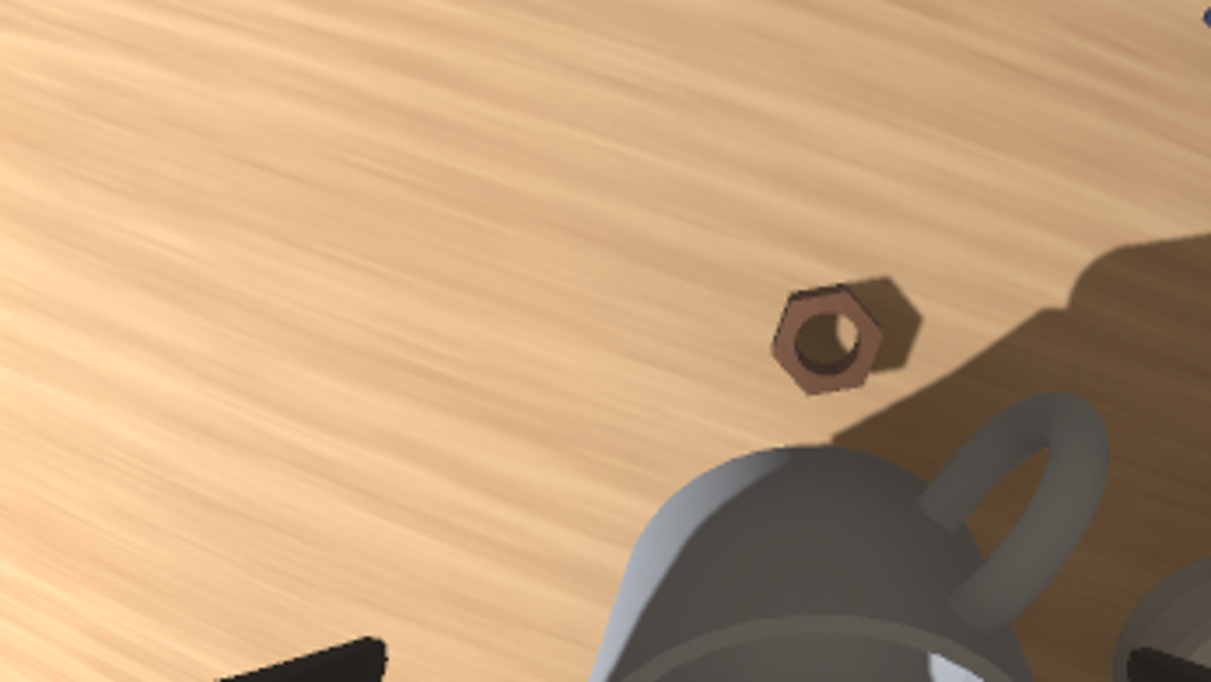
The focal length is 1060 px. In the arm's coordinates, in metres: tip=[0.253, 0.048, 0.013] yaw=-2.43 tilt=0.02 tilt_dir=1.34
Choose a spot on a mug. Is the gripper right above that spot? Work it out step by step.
Mug: at (841, 571)
Where the gripper would land: (765, 481)
Offset right in the image ~ 0.013 m
Offset up in the image ~ 0.007 m (measured parallel to the ground, though from here the point appears below the landing spot)
Image right, in the arm's axes = (cos(yaw), sin(yaw)) = (cos(-2.43), sin(-2.43)) = (-0.757, -0.653)
Image up, in the arm's axes = (-sin(yaw), cos(yaw)) = (0.653, -0.757)
Move = offset right * image right + offset up * image up = 0.013 * (-0.757, -0.653) + 0.007 * (0.653, -0.757) = (-0.005, -0.014) m
Target = tip + move = (0.253, 0.048) + (-0.005, -0.014) = (0.248, 0.034) m
Length of the move = sqrt((-0.005)**2 + (-0.014)**2) = 0.015 m
Lined up (within 0.02 m)? 0.015 < 0.02, so yes
